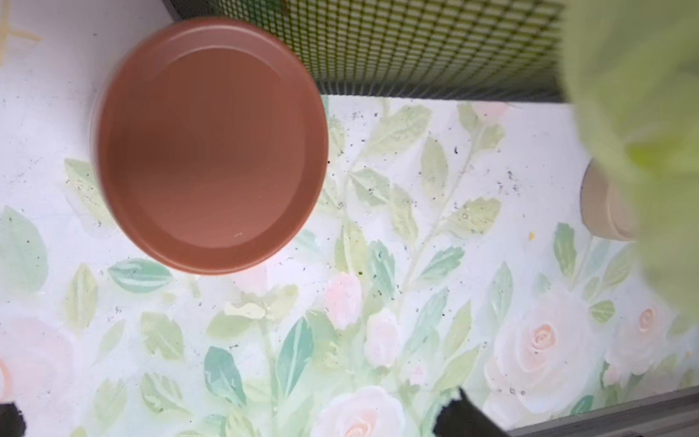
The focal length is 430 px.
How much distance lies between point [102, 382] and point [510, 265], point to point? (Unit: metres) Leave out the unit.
0.329
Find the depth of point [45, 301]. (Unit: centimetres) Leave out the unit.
20.6
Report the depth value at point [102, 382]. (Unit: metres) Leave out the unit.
0.233
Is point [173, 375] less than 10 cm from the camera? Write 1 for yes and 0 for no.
0
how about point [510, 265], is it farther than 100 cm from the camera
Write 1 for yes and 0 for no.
0
